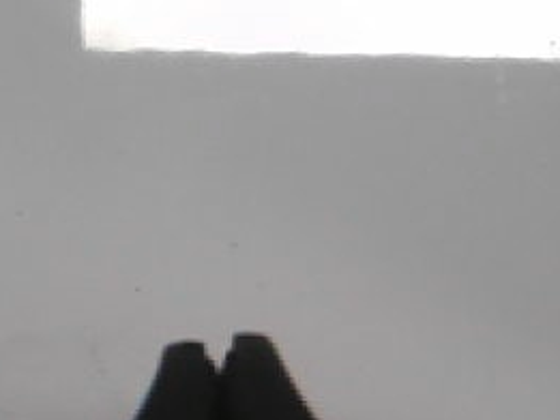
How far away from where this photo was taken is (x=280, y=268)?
10.74 inches

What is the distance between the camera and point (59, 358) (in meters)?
0.264

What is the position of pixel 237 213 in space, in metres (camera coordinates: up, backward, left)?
(-0.001, -0.277, 0.011)

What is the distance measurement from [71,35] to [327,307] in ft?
0.347

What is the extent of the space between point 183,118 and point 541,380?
4.48 inches

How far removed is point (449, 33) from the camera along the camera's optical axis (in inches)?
11.59

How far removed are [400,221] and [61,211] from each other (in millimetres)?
89

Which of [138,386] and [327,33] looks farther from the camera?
[327,33]

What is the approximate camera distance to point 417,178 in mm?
280

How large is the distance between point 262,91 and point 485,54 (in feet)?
0.206

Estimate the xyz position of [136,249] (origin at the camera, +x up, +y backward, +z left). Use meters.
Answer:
(-0.010, -0.274, 0.038)

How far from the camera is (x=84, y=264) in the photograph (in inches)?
10.72

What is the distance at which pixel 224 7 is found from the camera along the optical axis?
11.68 inches

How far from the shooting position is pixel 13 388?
0.859 feet

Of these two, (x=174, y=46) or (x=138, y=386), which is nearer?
(x=138, y=386)

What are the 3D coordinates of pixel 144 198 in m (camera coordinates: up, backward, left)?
(0.003, -0.278, 0.036)

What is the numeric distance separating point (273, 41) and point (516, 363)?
10.7cm

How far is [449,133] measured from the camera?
28.5cm

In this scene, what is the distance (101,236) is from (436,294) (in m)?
0.088

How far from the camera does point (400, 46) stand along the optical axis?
0.293 meters
